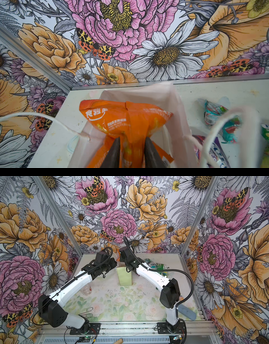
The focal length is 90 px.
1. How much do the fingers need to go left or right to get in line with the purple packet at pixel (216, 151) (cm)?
Probably 23.0 cm to the right.
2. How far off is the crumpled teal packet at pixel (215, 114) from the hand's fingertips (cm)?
That's about 31.9 cm.
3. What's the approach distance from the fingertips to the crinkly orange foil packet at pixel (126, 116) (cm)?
Something like 0.9 cm.
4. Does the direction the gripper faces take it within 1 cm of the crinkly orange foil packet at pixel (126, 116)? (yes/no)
no
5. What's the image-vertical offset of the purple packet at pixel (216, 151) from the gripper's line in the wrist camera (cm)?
A correction of 16.4 cm down.
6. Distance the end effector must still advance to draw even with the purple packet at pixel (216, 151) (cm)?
Around 9.0 cm to go.
